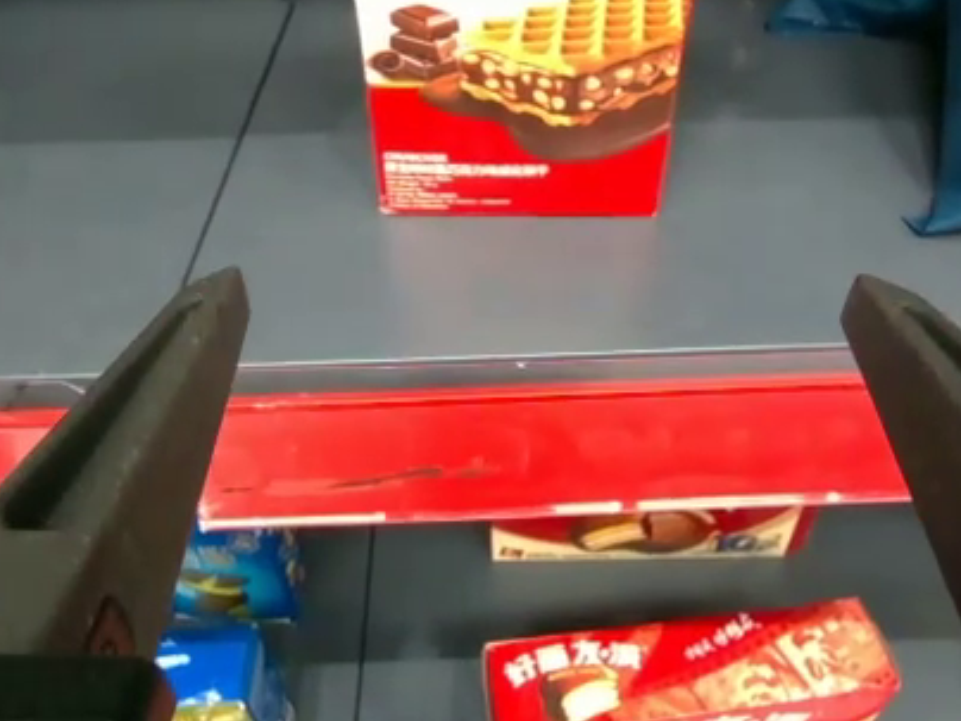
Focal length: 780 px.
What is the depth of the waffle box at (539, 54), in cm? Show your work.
Actual size ≈ 9.6 cm
Endpoints: (365, 54), (681, 54)
Size in pixels = 681 - 365 = 316 px
Depth = focal length · actual size / size in pixels = 780 · 9.6 / 316 = 23.7 cm
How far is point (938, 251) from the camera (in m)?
0.259
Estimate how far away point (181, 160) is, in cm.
30.6
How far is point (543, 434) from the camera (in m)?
0.226
